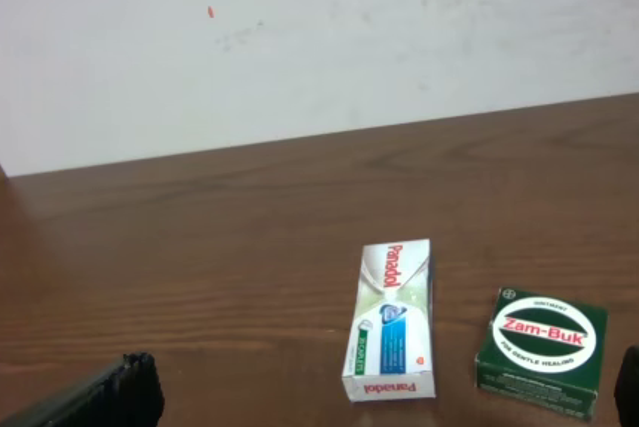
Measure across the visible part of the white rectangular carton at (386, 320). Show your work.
True size ≈ 4.7 cm
Edge pixels: (352, 322), (429, 319)
Size in pixels = sqrt((429 - 352)^2 + (322 - 319)^2) = 77 px
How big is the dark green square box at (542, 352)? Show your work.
True size ≈ 6.1 cm
Edge pixels: (484, 339), (600, 365)
Size in pixels = sqrt((600 - 484)^2 + (365 - 339)^2) = 119 px
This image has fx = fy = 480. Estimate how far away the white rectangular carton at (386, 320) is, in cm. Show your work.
Depth = focal length * true size / size in pixels = 480 * 4.7 / 77 = 29.3 cm
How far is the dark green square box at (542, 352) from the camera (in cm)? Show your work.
Depth = focal length * true size / size in pixels = 480 * 6.1 / 119 = 24.6 cm
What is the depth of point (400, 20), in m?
0.548
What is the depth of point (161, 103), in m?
0.602
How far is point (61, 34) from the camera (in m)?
0.561
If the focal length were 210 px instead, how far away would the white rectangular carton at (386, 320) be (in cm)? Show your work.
Depth = focal length * true size / size in pixels = 210 * 4.7 / 77 = 12.8 cm
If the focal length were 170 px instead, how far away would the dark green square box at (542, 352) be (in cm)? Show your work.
Depth = focal length * true size / size in pixels = 170 * 6.1 / 119 = 8.7 cm
